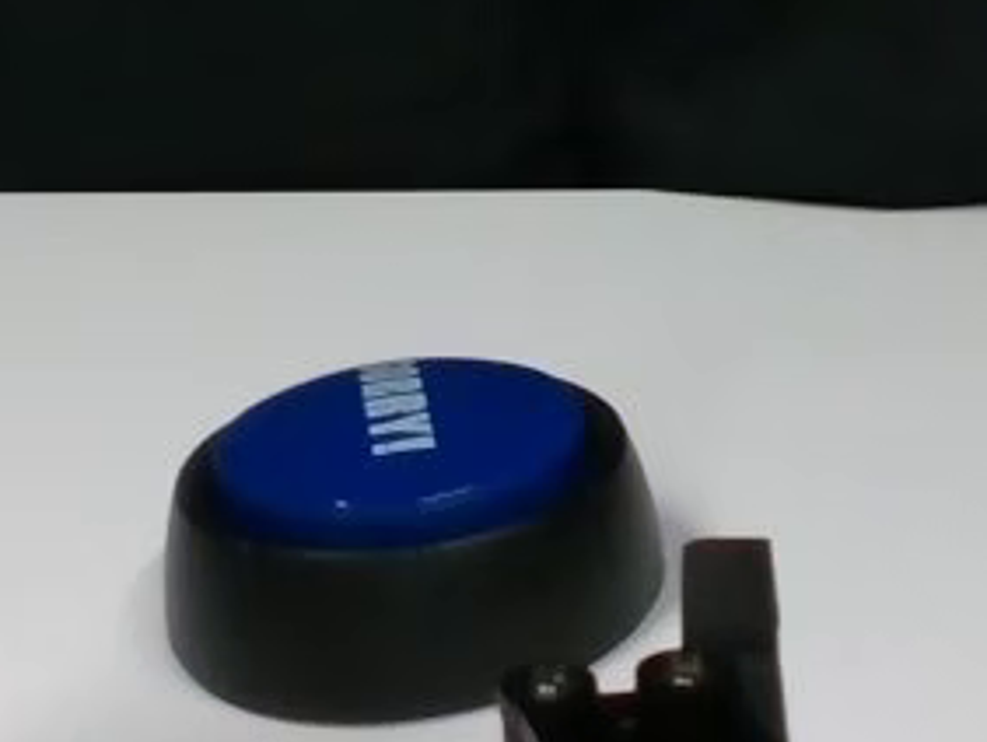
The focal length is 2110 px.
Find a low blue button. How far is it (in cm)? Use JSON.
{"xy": [397, 453], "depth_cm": 35.1}
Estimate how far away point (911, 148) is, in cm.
56.6
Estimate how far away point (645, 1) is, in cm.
58.7
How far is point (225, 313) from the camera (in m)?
0.535
